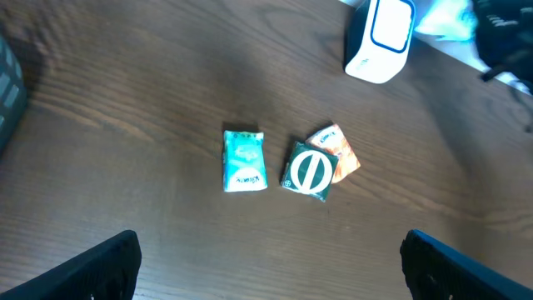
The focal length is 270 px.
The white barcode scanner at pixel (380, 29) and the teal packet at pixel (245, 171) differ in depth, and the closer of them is the teal packet.
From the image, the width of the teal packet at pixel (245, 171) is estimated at 4.8cm.
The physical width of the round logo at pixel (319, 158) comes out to 5.5cm.
